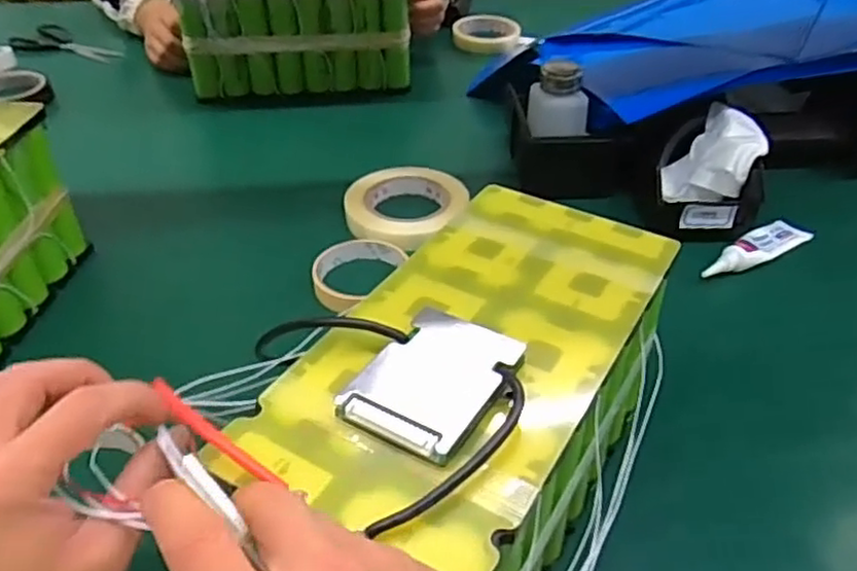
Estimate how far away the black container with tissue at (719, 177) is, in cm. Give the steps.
Edges: (712, 103), (712, 234)
Physical size parallel to the image plane ≈ 13.3 cm
Size in pixels = 234 - 103 = 131 px
Focal length ≈ 710 px
Distance from the camera = focal length · physical size / size in pixels = 710 · 13.3 / 131 = 72.1 cm
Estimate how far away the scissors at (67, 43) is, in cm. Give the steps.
Edges: (8, 39), (123, 55)
Physical size parallel to the image plane ≈ 16.6 cm
Size in pixels = √((123 - 8)² + (55 - 39)²) = 116 px
Distance from the camera = focal length · physical size / size in pixels = 710 · 16.6 / 116 = 101.6 cm
